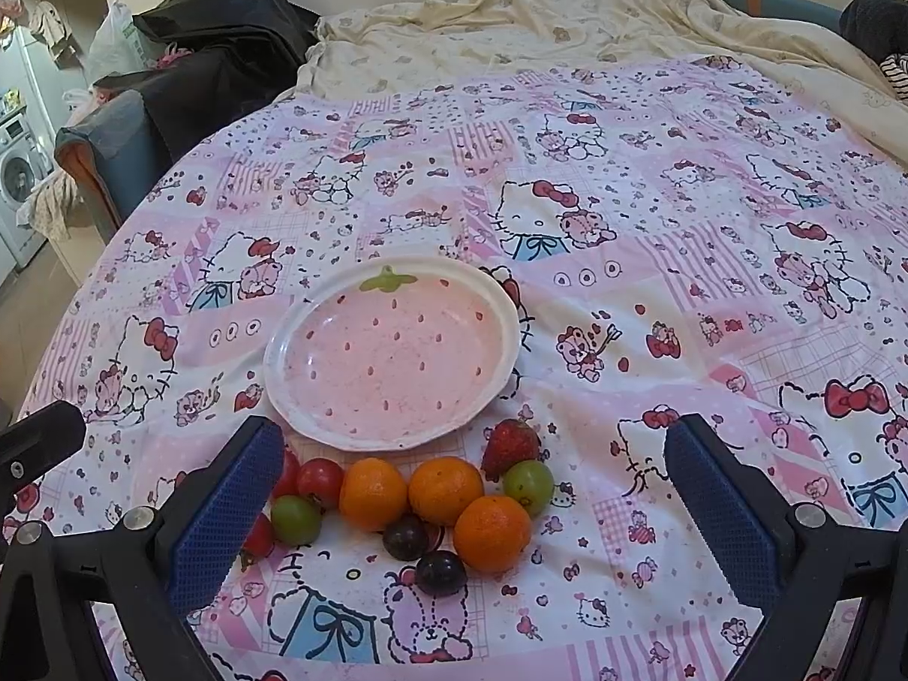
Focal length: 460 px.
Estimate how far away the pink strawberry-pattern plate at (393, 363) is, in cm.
34.4
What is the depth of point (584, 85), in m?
0.758
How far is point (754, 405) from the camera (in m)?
0.244
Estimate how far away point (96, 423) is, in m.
0.276
